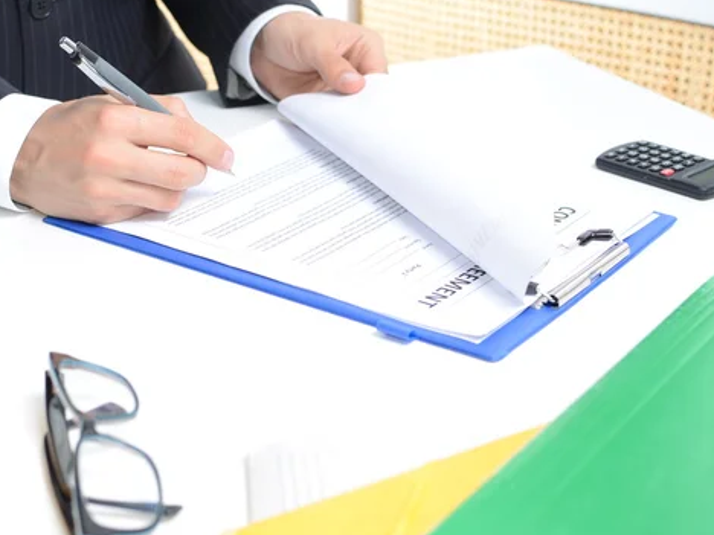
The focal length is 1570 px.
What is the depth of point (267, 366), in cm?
72.3
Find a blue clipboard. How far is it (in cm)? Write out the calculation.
Position in the image: (360, 314)
Endpoints: (45, 218), (653, 241)
Span in the image = √((653 - 45)² + (241 - 218)²) = 608 px
Physical span ≈ 29.0 cm
Distance = focal length × physical span / span in the image = 1570 × 29.0 / 608 = 74.9 cm
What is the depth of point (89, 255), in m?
0.825
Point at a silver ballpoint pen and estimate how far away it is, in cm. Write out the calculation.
Position in the image: (109, 76)
Endpoints: (60, 41), (170, 113)
Span in the image = √((170 - 60)² + (113 - 41)²) = 131 px
Physical span ≈ 7.1 cm
Distance = focal length × physical span / span in the image = 1570 × 7.1 / 131 = 85.1 cm
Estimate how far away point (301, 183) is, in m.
0.885
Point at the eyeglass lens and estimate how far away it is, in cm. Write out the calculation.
Position in the image: (118, 485)
Endpoints: (87, 436), (144, 528)
Span in the image = √((144 - 87)² + (528 - 436)²) = 108 px
Physical span ≈ 4.3 cm
Distance = focal length × physical span / span in the image = 1570 × 4.3 / 108 = 62.5 cm
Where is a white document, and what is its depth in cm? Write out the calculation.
Position in the image: (348, 235)
Endpoints: (110, 226), (586, 253)
Span in the image = √((586 - 110)² + (253 - 226)²) = 477 px
Physical span ≈ 24.9 cm
Distance = focal length × physical span / span in the image = 1570 × 24.9 / 477 = 82.0 cm
